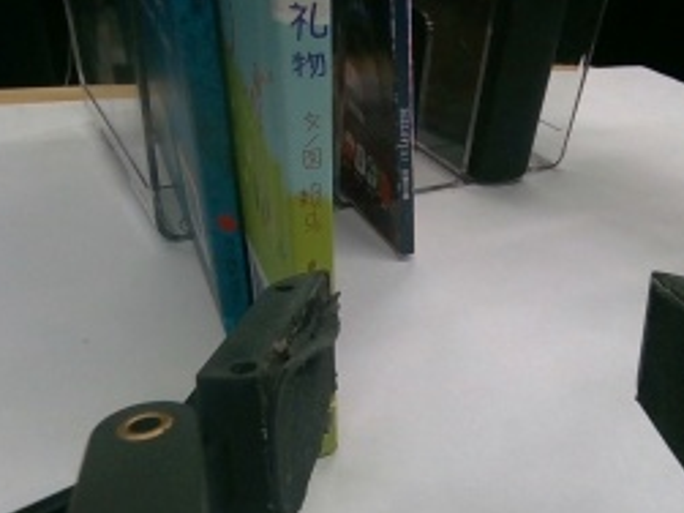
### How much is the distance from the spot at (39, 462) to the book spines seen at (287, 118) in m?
0.119 meters.

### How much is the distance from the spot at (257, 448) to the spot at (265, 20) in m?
0.072 meters.

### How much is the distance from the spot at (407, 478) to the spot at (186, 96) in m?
0.118 meters.

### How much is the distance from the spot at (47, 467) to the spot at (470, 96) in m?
0.241 meters.

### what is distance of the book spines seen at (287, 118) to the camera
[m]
0.110 meters.

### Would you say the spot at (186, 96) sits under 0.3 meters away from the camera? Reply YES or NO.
YES.

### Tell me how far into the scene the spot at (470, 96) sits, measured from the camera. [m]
0.303 meters.

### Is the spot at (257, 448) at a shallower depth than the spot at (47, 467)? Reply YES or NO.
YES.

